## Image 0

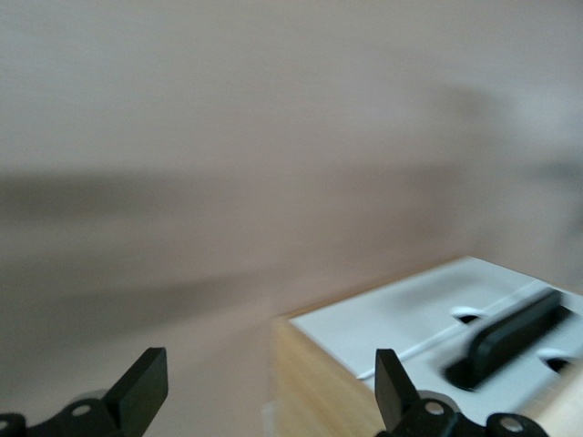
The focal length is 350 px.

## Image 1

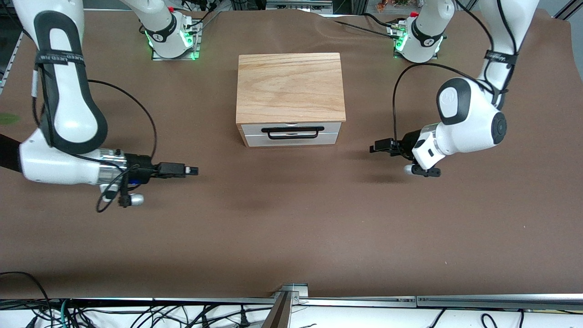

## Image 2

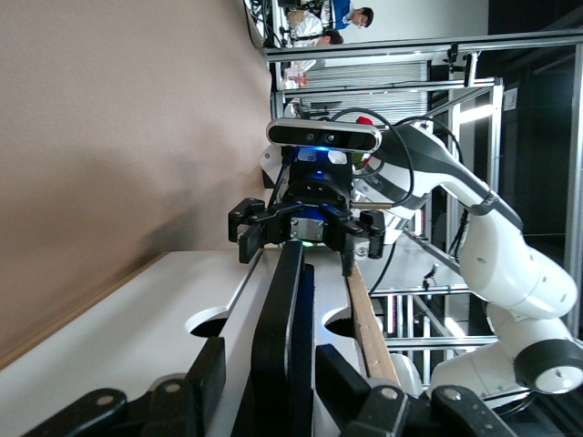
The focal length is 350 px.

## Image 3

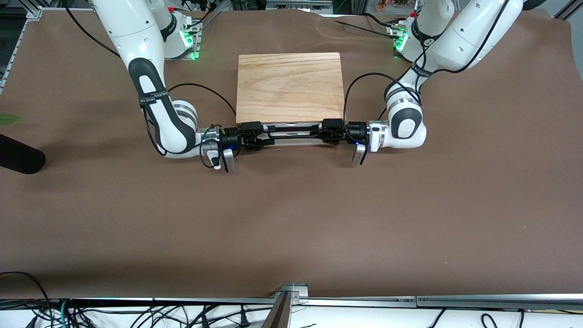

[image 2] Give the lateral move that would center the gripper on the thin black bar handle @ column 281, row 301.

0.005 metres right

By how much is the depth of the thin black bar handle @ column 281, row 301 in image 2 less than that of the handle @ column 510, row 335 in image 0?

0.125 metres

